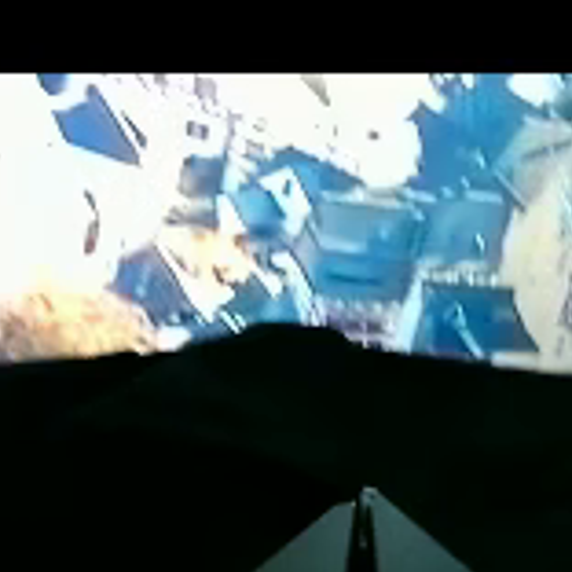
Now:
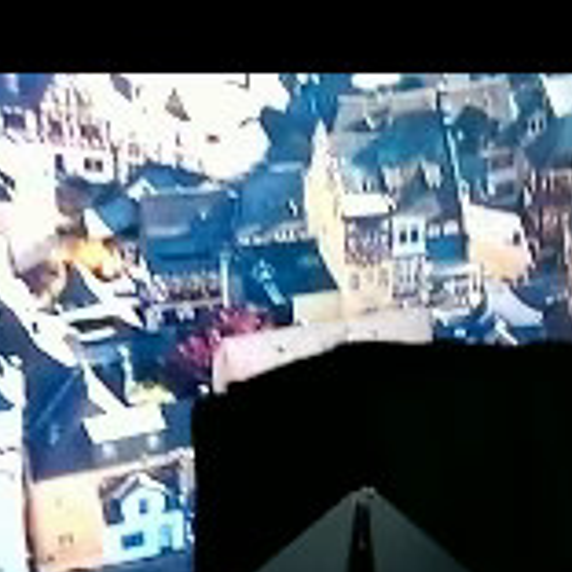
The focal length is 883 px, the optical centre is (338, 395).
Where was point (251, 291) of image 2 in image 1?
[441, 337]
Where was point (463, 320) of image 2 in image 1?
out of view
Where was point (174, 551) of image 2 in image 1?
out of view
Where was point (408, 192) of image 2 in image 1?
out of view
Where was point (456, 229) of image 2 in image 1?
out of view
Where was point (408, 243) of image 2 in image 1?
out of view
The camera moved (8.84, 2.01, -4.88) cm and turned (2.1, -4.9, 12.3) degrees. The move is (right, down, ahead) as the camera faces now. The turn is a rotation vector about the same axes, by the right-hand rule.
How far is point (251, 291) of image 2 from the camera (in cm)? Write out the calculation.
In image 1: (441, 337)
Lens distortion: small
With the camera's turn undone = (441, 337) rotated by (-2.1, 4.9, -12.3) degrees = (506, 340)
Disparity in x = 506 - 251 = 255 px
Pixels from centre = 506 - 338 = 168 px
Depth = (focal length * move right - pixels from centre * move ahead) / disparity = (883 * 8.84 - 168 * (-4.88)) / 255 = (7805.72 - (-819.84)) / 255 = 8625.56 / 255 = 33.8 cm
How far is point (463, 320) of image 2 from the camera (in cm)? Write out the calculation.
In image 1: out of view, so can't triangulate
Depth by eye ≈ 36.4 cm
